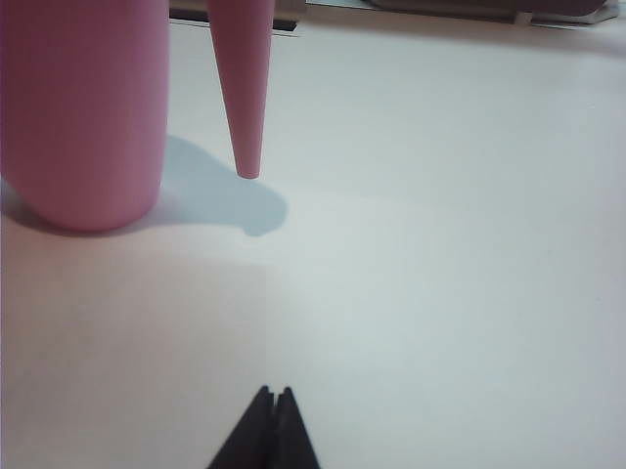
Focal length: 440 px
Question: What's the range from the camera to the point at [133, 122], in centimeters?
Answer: 23.7cm, roughly.

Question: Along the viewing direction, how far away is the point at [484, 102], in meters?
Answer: I'd estimate 0.468m.

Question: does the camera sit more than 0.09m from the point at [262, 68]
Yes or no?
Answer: yes

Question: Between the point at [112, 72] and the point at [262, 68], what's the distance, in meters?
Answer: approx 0.071m

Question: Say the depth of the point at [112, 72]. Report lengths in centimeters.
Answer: Maybe 21.1cm.

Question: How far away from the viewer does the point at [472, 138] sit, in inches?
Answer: Roughly 16.1in.

